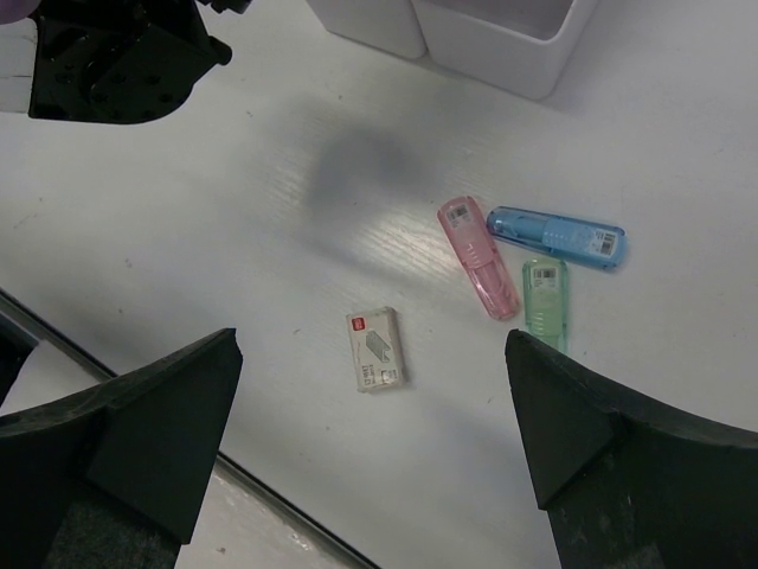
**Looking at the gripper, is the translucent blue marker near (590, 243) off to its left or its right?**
right

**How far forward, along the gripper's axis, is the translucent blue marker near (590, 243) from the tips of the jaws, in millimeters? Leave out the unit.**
120

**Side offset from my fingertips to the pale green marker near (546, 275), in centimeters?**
right 10.4

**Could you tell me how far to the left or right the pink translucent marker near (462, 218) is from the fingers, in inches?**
right 2.1

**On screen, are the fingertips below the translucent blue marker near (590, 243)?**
yes

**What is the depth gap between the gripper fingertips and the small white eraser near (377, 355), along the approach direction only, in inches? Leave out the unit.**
3.2

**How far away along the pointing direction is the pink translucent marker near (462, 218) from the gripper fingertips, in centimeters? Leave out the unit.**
15.0

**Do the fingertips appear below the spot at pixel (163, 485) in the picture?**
no

